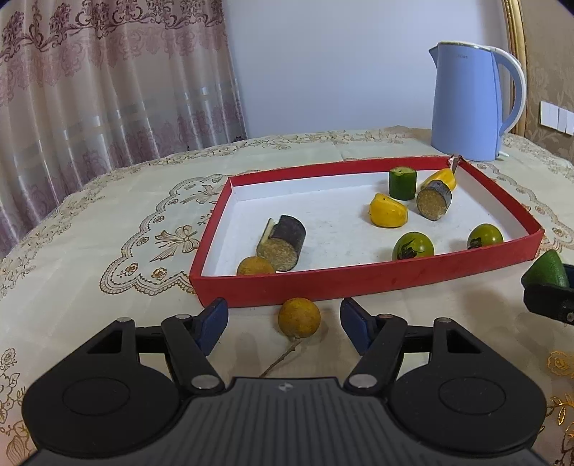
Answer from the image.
<question>For this image, determine the depth of the point at 433,169.</question>
<answer>323 millimeters</answer>
<question>Depth reading at the point at 141,136?</question>
<answer>874 millimeters</answer>
<question>How far off is the point at 126,348 from whoever took this picture?</question>
<answer>73 millimeters</answer>
<question>What's the camera depth reading for the point at 343,392?</question>
<answer>55 millimeters</answer>
<question>closer to camera: the point at 223,355 or the point at 332,55?</question>
<answer>the point at 223,355</answer>
<question>Estimate depth: the point at 330,291.</question>
<answer>182 millimeters</answer>
<question>How far does the point at 433,169 sit from the point at 141,136?</question>
<answer>984 millimeters</answer>
